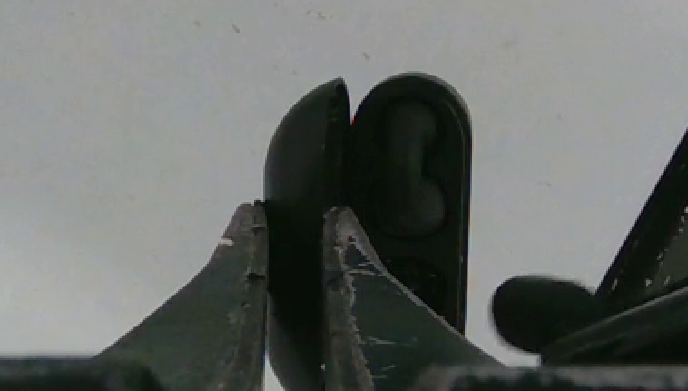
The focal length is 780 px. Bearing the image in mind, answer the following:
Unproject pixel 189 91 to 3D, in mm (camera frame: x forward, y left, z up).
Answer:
(363, 73, 49)

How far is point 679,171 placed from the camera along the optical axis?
0.396 meters

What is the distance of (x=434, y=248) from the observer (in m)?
0.154

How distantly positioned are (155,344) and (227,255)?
0.033 metres

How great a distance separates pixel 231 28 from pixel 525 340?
264 millimetres

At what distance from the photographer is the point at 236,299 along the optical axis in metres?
0.099

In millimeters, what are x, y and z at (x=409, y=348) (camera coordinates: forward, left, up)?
(85, -7, -16)

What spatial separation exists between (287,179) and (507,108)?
0.260 m

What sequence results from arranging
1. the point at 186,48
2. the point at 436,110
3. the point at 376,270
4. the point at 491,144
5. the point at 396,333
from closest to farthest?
the point at 396,333 < the point at 376,270 < the point at 436,110 < the point at 186,48 < the point at 491,144

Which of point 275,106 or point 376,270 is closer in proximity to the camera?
point 376,270

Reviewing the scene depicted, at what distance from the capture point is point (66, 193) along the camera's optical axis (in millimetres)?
366

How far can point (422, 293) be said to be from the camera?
0.509 ft

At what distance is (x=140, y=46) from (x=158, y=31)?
0.036ft

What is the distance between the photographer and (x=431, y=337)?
88mm

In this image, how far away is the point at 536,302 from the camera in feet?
0.425

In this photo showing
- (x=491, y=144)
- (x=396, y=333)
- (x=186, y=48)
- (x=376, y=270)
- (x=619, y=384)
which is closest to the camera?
(x=619, y=384)

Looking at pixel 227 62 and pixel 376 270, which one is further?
pixel 227 62

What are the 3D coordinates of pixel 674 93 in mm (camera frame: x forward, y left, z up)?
(388, -162, 51)

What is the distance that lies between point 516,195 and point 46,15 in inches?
9.46

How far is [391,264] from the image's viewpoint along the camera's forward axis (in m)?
0.152

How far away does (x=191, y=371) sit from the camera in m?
0.077

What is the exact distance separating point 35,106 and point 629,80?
11.24 inches

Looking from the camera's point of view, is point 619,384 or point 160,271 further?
point 160,271
